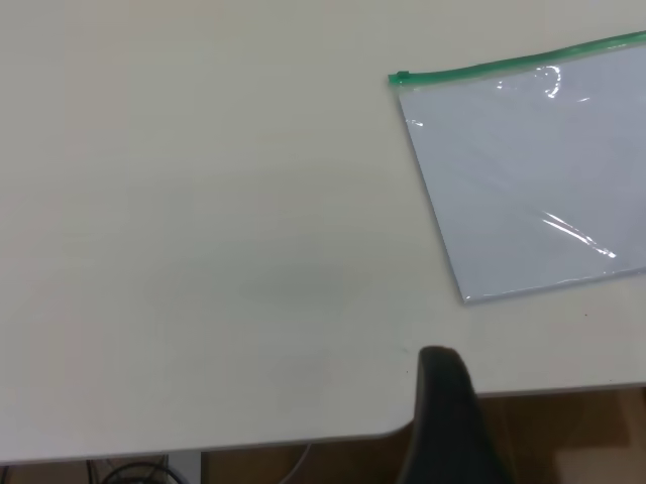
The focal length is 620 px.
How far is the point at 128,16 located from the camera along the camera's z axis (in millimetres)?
615

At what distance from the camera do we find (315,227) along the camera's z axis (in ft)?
1.720

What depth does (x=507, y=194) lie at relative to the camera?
544 millimetres

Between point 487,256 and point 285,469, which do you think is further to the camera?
point 285,469

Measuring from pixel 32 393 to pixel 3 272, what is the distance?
0.105m

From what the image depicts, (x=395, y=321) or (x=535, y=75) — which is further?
(x=535, y=75)

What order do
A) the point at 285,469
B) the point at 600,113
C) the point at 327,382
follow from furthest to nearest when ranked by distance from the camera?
the point at 285,469 → the point at 600,113 → the point at 327,382

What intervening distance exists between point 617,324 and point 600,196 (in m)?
0.116

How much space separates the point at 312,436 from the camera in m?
0.453

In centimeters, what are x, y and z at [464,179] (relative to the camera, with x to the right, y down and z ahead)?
(12.0, -6.2, 54.9)

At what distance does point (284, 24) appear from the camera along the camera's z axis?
0.618 metres

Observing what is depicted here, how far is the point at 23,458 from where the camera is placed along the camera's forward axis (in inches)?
17.27

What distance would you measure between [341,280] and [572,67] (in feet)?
1.050

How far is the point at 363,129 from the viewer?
569 millimetres

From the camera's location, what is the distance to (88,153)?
54.7 cm

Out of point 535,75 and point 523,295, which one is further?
point 535,75

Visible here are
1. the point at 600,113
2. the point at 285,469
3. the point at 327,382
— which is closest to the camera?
the point at 327,382

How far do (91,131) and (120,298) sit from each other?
0.166 metres

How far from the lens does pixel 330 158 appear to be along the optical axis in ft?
1.817

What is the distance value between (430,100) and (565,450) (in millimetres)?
939

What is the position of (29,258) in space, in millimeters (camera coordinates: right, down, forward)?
(-242, 7, 503)

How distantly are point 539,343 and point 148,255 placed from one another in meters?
0.321

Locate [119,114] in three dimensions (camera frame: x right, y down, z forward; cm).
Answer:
(-19.1, -12.3, 56.6)
